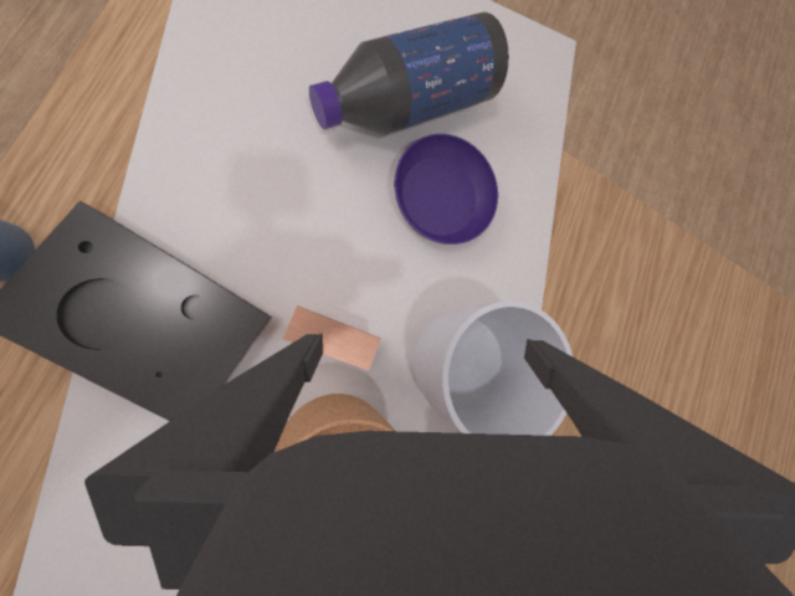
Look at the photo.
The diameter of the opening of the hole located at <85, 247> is 0.8 cm.
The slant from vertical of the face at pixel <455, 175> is 90°.
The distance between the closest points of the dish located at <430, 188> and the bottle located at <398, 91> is 1.0 cm.
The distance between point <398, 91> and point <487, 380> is 24.6 cm.
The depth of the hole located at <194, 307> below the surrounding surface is 0.6 cm.
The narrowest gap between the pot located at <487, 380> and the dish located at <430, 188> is 5.4 cm.
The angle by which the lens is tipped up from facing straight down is 16°.
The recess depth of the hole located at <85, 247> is 0.7 cm.
